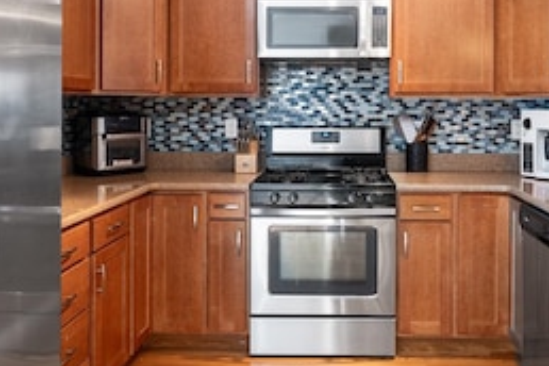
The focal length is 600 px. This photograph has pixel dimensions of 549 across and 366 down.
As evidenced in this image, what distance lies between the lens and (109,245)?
2698mm

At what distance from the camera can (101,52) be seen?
121 inches

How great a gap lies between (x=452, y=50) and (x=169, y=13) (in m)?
1.56

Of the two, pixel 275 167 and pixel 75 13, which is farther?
pixel 275 167

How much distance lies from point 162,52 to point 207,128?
572 millimetres

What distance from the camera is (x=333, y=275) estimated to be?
306 centimetres

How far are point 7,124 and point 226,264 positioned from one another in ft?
6.12

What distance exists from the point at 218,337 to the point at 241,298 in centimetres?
24

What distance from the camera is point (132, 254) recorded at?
2.98 m

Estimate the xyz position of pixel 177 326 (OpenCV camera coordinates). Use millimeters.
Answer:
(-475, 707, 3231)

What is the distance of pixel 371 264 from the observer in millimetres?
3034

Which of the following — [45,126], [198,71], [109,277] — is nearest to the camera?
[45,126]

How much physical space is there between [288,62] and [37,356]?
2.25m

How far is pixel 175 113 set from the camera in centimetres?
360

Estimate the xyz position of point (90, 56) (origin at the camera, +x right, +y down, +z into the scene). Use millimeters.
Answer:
(-899, -639, 2990)

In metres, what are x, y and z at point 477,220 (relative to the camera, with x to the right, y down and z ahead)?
(1.03, 0.18, 2.97)

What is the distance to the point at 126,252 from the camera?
2.91 m

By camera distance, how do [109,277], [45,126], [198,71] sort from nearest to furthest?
[45,126] → [109,277] → [198,71]

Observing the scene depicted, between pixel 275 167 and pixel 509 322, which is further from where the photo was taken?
pixel 275 167

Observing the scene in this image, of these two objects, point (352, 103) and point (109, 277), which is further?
point (352, 103)

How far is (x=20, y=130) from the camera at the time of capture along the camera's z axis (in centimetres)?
149

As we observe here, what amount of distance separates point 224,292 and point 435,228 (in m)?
1.12

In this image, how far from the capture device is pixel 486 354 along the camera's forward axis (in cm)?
309
